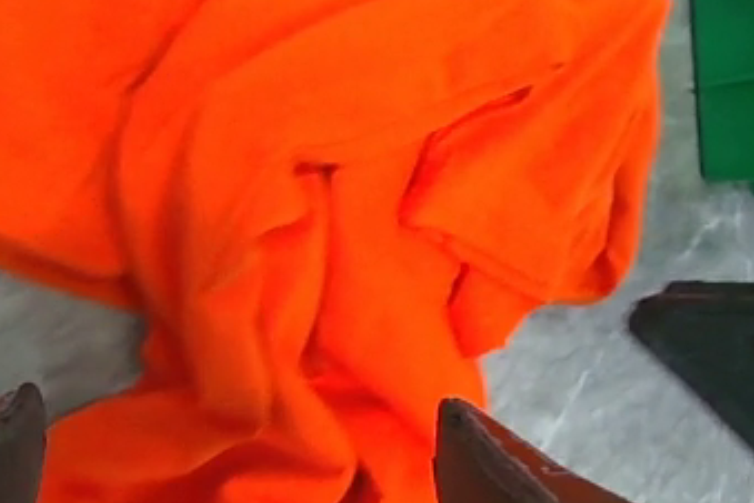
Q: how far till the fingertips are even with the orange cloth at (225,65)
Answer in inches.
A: 4.0
